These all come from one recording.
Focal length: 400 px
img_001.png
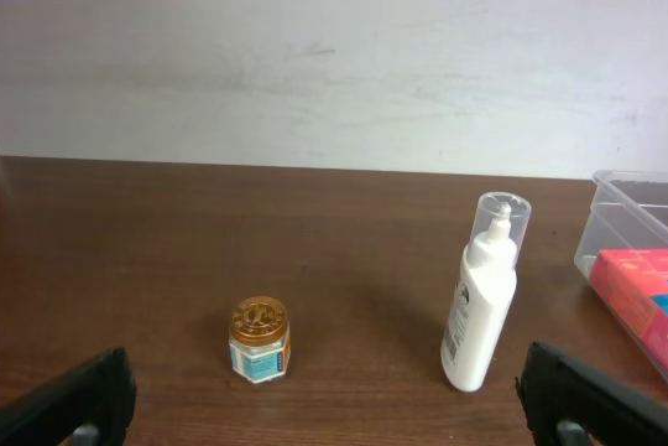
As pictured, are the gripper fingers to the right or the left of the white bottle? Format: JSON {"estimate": "left"}
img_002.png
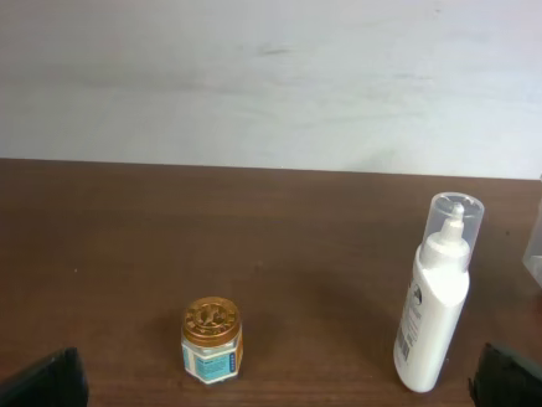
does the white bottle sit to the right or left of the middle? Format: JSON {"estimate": "right"}
